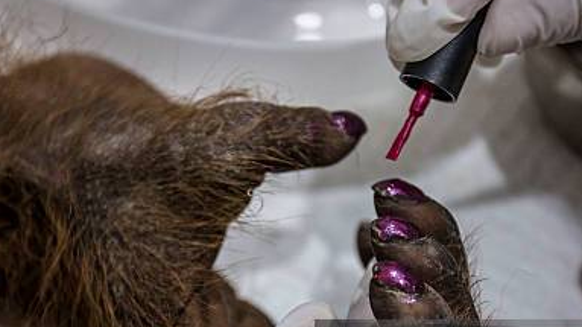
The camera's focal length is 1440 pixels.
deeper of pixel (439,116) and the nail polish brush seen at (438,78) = pixel (439,116)
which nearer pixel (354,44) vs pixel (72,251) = pixel (72,251)
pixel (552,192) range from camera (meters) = 0.55
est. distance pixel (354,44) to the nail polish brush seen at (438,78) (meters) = 0.18
